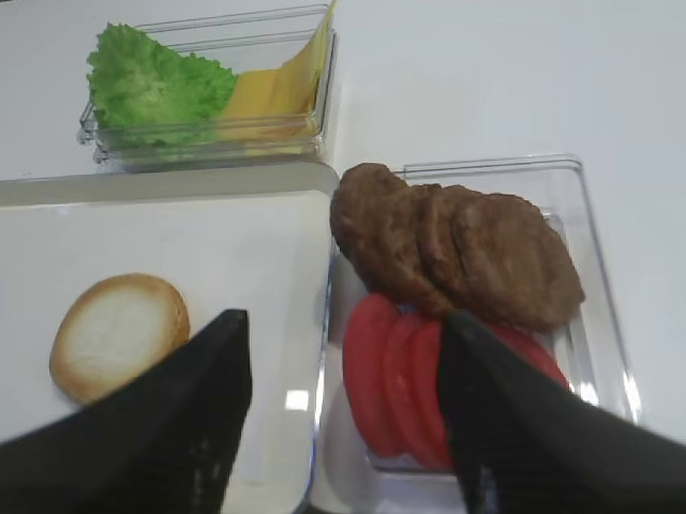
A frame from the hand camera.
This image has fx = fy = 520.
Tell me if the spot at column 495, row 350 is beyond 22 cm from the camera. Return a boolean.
false
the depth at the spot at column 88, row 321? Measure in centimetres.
about 36.9 cm
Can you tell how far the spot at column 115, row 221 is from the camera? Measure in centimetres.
about 44.3 cm
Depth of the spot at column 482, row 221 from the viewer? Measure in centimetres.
about 30.9 cm
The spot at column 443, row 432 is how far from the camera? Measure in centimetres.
about 25.8 cm
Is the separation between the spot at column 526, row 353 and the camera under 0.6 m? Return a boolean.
true
